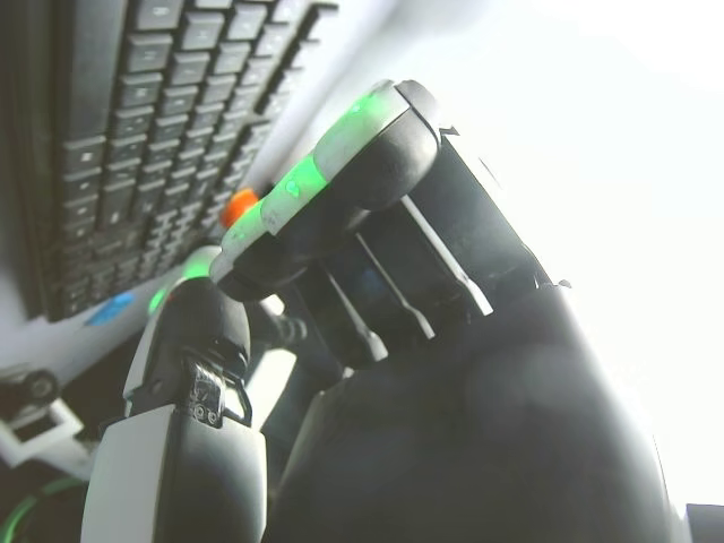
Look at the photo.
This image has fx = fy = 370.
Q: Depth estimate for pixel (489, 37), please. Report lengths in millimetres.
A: 369 mm
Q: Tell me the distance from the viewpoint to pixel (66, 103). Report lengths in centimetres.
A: 13.3 cm
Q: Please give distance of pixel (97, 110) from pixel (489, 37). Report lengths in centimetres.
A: 35.9 cm
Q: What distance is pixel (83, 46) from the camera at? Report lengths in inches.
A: 4.6 in
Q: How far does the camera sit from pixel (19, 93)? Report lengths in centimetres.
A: 12.4 cm
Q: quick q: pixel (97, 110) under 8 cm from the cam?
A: no
